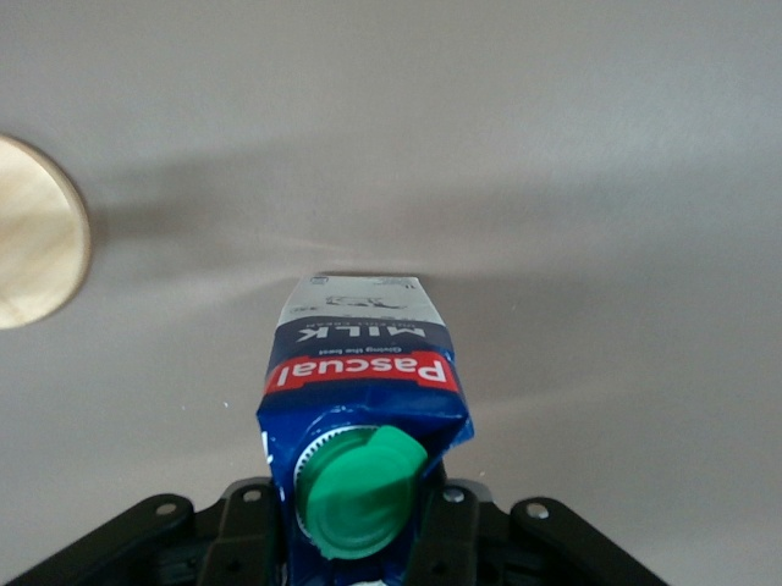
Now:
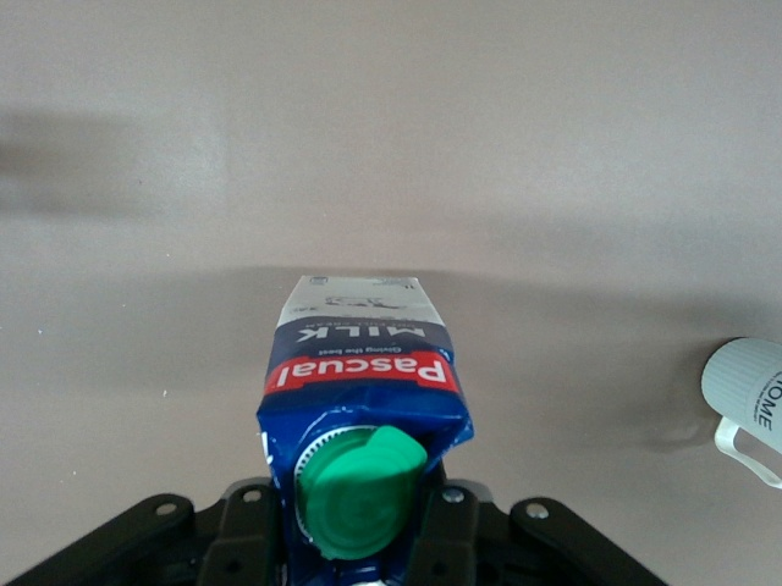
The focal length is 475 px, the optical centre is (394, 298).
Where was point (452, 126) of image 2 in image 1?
[658, 73]
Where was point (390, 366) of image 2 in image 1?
moved
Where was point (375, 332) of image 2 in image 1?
moved
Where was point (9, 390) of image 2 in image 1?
[203, 475]
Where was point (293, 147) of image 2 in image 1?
[482, 135]
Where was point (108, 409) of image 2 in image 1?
hidden
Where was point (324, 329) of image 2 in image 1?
moved
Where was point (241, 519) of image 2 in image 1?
on the gripper
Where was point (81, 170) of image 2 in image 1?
[248, 212]
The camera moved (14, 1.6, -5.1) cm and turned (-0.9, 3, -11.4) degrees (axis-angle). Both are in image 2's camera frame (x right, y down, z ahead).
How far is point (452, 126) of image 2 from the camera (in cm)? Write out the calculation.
Match in image 1: (658, 73)
Lens distortion: small
Without the rotation = (658, 73) rotated by (0.9, -3, 11.4) degrees = (667, 124)
Shift in x = 667 - 452 = 215 px
Pixels from centre = 667 - 394 = 273 px
Depth = (focal length * move right - pixels from centre * move ahead) / shift = (475 * 14 - 273 * (-5.1)) / 215 = (6650 - (-1392.3)) / 215 = 8042.3 / 215 = 37.4 cm
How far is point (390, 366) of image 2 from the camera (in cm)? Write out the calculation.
Match in image 1: it moved, so can't triangulate
Depth by eye ~ 14.1 cm
